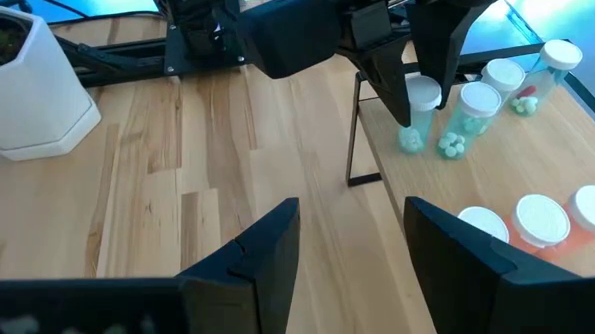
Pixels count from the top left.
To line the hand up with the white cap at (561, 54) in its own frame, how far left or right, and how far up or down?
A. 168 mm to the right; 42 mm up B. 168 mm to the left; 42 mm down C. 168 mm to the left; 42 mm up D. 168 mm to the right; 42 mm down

A

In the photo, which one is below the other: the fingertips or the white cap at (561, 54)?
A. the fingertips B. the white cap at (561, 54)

A

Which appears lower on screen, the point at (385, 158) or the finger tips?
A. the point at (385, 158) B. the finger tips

B

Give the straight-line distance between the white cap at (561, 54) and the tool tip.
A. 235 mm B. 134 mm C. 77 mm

A

